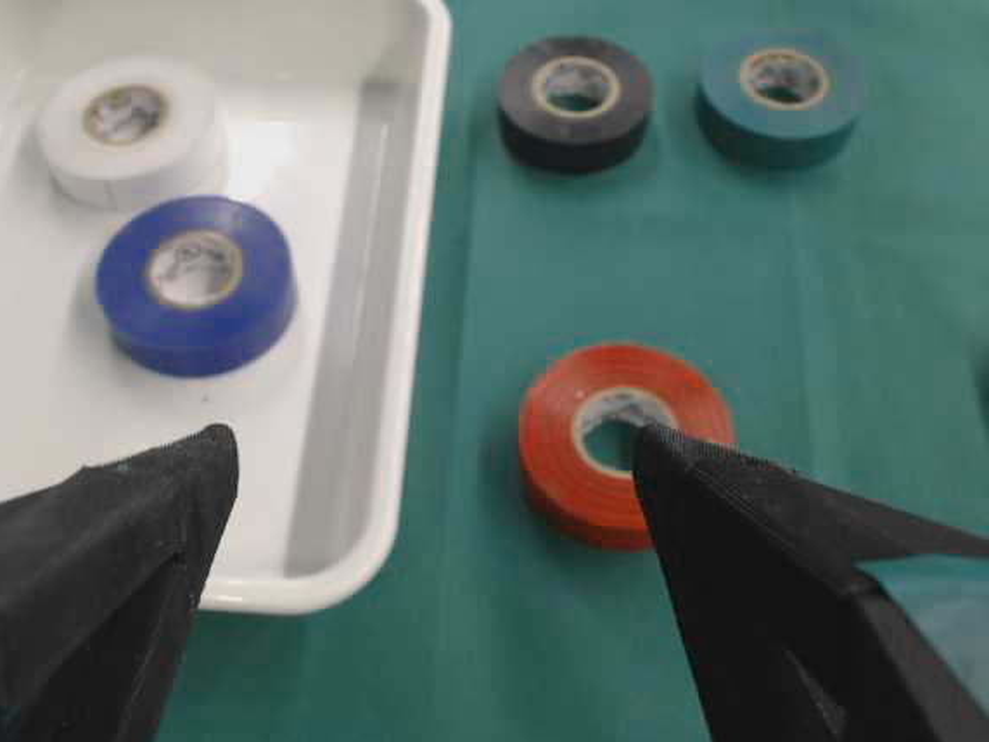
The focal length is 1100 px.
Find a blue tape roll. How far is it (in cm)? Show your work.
Position in the image: (196, 281)
Endpoints: (101, 305), (290, 268)
Span in the image = √((290 - 101)² + (305 - 268)²) = 193 px
True span ≈ 7.2 cm
Distance from the camera = focal length × true span / span in the image = 1100 × 7.2 / 193 = 41.0 cm
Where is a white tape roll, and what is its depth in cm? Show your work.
Position in the image: (130, 134)
Endpoints: (46, 155), (218, 112)
Span in the image = √((218 - 46)² + (155 - 112)²) = 177 px
True span ≈ 7.5 cm
Distance from the camera = focal length × true span / span in the image = 1100 × 7.5 / 177 = 46.6 cm
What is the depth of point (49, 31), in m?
0.50
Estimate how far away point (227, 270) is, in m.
0.44
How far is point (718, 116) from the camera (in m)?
0.47
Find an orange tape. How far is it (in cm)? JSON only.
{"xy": [614, 381], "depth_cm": 39.6}
